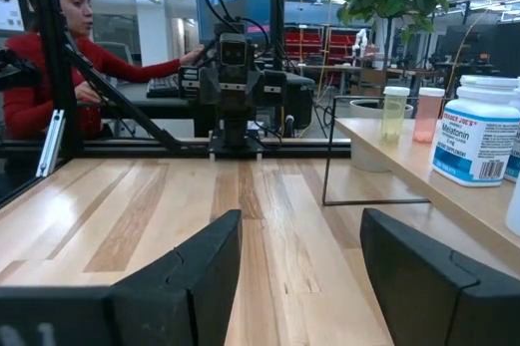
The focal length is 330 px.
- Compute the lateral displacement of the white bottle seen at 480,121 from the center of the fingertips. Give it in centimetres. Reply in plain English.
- The lateral offset of the white bottle seen at 480,121 from the gripper fingertips is 14.1 cm right.
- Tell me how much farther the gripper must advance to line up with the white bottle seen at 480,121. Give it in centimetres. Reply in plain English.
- The gripper's remaining advance to be level with the white bottle seen at 480,121 is 13.5 cm.
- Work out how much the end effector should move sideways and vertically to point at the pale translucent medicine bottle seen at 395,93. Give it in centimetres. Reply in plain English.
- The end effector points straight at the pale translucent medicine bottle seen at 395,93 after shifting 12.5 cm right and 0.9 cm up.
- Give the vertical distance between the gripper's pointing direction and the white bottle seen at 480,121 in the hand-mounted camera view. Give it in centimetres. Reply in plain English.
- On the wrist cam picture, the white bottle seen at 480,121 is away from where the fingers aim, vertically, by 0.6 cm up.
